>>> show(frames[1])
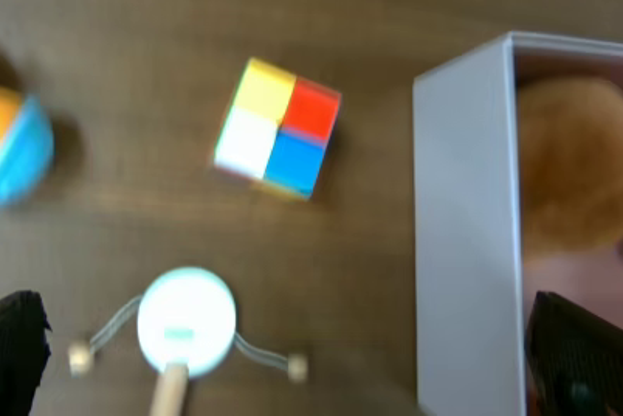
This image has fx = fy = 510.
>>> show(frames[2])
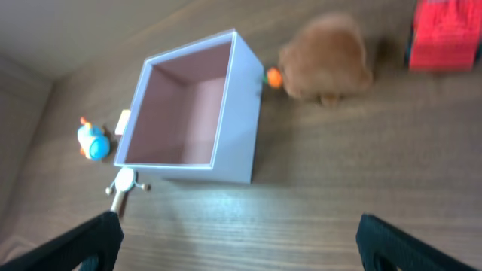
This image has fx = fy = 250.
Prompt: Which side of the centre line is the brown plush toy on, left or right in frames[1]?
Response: right

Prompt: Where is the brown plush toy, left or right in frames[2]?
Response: right

